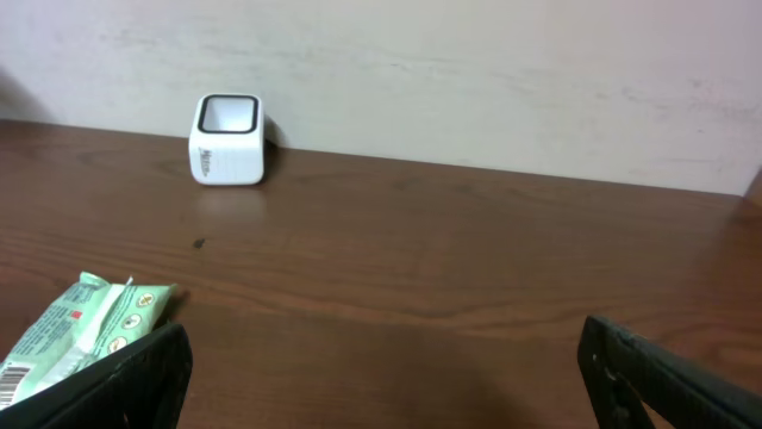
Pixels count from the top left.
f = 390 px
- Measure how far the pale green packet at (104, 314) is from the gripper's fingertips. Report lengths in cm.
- 26.0 centimetres.
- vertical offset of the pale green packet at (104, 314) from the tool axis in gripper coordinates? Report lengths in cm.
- Down by 10.4 centimetres.
